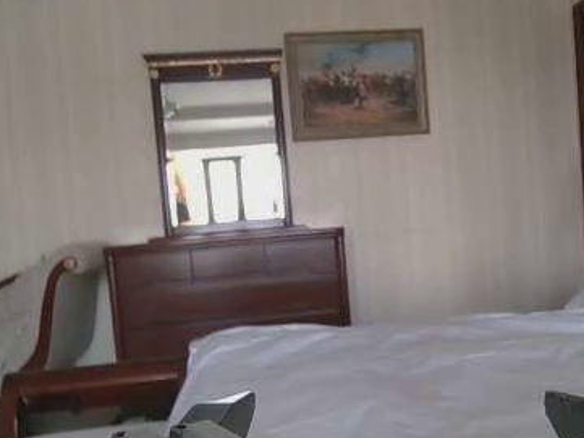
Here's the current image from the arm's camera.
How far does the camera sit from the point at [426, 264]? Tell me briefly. It's roughly 3.71 metres from the lens.
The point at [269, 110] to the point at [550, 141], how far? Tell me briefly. ~1.70 metres
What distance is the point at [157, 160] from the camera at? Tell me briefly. Somewhere near 3.61 metres.
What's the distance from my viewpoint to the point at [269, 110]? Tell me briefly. Roughly 3.63 metres.
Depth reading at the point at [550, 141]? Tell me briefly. The point at [550, 141] sits about 3.77 metres away.
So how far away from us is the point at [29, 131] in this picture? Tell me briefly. Depth: 3.60 metres.
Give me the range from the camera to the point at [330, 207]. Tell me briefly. The point at [330, 207] sits about 3.69 metres away.
